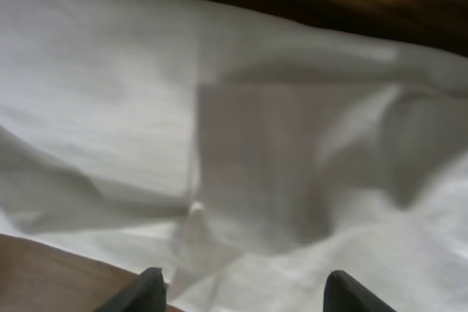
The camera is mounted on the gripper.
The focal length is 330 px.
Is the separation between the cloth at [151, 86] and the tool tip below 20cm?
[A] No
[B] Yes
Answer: [B] Yes
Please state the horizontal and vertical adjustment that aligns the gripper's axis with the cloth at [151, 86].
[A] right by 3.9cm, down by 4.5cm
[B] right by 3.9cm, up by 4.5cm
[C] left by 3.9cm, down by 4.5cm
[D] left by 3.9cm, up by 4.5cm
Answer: [D] left by 3.9cm, up by 4.5cm
